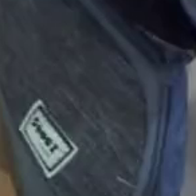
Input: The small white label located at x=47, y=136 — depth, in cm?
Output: 23 cm
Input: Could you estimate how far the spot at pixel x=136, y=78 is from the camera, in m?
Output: 0.21 m
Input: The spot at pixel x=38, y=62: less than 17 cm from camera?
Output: no
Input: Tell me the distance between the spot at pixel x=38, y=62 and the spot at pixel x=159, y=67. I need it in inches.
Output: 3 in
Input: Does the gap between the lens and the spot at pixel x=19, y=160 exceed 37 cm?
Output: no
